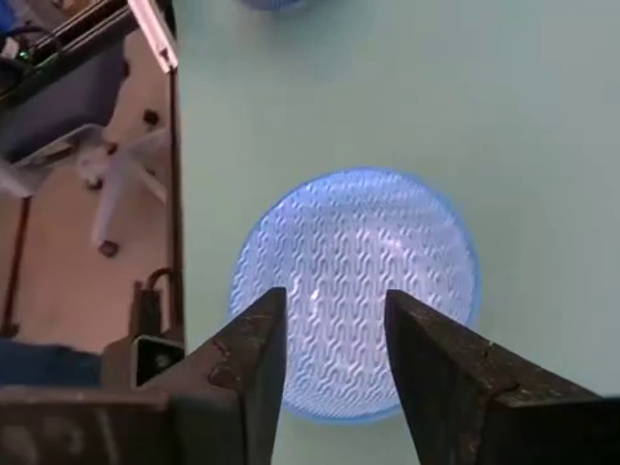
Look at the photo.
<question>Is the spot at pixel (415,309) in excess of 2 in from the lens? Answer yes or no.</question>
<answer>Yes.</answer>
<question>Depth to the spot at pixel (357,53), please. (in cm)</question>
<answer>The spot at pixel (357,53) sits about 32.5 cm away.</answer>
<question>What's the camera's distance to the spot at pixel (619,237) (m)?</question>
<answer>About 0.206 m.</answer>
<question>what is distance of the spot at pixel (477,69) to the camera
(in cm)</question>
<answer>I'd say 27.6 cm.</answer>
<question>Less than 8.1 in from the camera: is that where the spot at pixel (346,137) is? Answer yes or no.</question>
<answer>No.</answer>
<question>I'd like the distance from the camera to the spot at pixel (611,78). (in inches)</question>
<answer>Estimated at 9.3 in.</answer>
